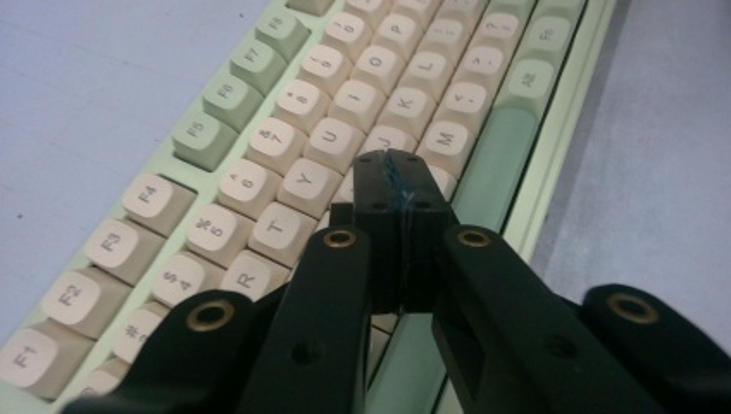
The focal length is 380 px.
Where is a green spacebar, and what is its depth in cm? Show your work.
Pixel: (490, 178)
Endpoints: (471, 158), (519, 176)
Apparent size = √((519 - 471)² + (176 - 158)²) = 51 px
Actual size ≈ 1.7 cm
Distance = focal length × actual size / apparent size = 380 × 1.7 / 51 = 12.7 cm
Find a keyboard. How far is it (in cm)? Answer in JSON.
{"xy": [447, 80], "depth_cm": 14.3}
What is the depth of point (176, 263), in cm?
11.7
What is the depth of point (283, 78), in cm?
15.2
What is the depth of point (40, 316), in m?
0.115
